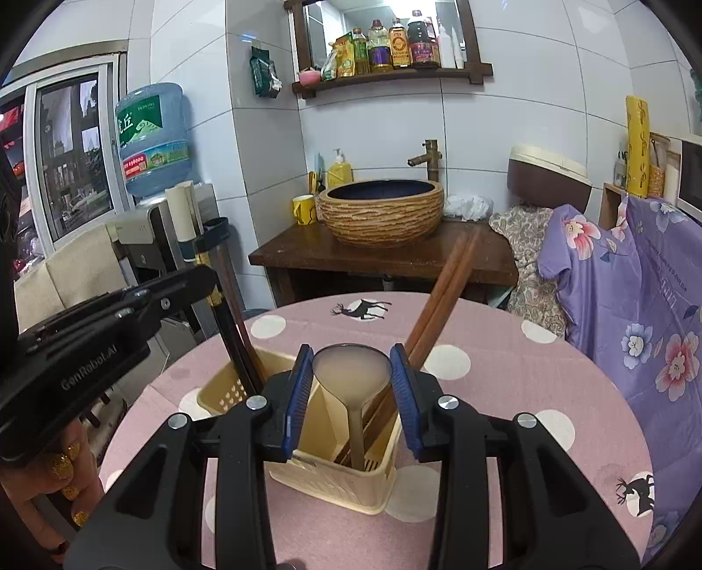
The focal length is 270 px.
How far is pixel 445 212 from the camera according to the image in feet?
2.983

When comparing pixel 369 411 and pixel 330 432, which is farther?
pixel 330 432

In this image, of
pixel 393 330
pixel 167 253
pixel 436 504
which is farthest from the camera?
pixel 167 253

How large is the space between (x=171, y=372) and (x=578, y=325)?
85.1 centimetres

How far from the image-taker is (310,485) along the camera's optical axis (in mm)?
191

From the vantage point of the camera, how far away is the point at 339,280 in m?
1.126

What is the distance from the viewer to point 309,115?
970 millimetres

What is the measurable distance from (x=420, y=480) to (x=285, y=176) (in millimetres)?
1029

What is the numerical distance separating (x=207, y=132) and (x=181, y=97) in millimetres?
186

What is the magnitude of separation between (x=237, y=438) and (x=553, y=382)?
401 millimetres

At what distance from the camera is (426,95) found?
2.587ft

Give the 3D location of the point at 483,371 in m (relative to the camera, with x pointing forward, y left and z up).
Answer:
(0.336, -0.186, -0.125)

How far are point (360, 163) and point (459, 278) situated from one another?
100.5cm

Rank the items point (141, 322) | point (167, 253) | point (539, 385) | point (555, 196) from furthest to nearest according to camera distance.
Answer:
point (167, 253)
point (555, 196)
point (539, 385)
point (141, 322)

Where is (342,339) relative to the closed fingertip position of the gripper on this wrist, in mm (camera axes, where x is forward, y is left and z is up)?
(311, 18, -56)

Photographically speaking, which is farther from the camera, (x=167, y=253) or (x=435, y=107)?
(x=435, y=107)

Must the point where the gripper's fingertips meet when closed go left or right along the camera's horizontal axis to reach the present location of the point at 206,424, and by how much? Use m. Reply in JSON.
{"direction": "left", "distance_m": 0.048}

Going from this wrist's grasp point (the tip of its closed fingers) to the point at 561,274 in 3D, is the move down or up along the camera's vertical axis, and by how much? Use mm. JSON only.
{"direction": "up", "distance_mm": 57}

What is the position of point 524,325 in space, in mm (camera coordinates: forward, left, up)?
(398, -303, -73)

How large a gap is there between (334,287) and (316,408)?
895 millimetres

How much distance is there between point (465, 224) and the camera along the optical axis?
85.6cm

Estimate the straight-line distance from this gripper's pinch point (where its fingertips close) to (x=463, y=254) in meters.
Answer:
0.079

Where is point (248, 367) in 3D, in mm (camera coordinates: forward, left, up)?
(202, 85, -69)

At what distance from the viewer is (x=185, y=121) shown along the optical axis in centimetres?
71.6

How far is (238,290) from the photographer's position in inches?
40.81

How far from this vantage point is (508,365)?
0.333 meters

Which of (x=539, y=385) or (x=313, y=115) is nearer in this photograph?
(x=539, y=385)
